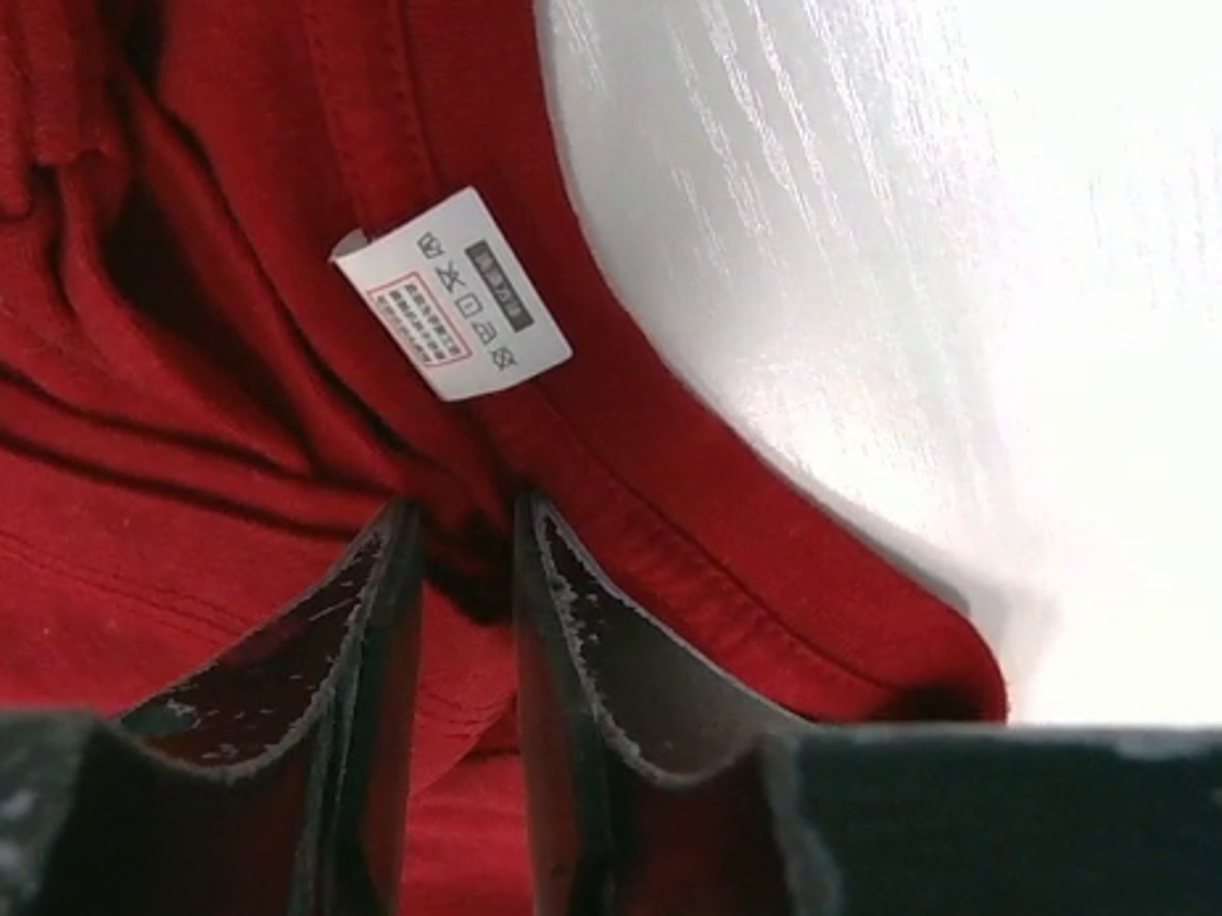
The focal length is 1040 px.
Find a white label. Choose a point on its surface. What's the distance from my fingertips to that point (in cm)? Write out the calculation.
Where the fingertips would meet: pixel (467, 524), depth ~ 14.9 cm
White label: pixel (455, 291), depth ~ 12.3 cm
Ahead = object depth - fingertip depth = 12.3 - 14.9 = -2.6 cm
Right of the fingertips ~ -0.1 cm
Down from the fingertips ~ -3.1 cm
Distance = sqrt(ahead**2 + right**2 + down**2) = sqrt((-2.6)**2 + (-0.1)**2 + (-3.1)**2) = 4.0 cm
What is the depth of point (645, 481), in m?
0.141
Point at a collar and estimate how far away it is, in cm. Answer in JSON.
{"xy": [463, 521], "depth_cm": 14.6}
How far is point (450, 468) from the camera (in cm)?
14.0
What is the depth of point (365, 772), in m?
0.087
